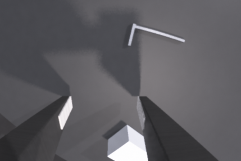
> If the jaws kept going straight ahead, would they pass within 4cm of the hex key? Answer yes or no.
No
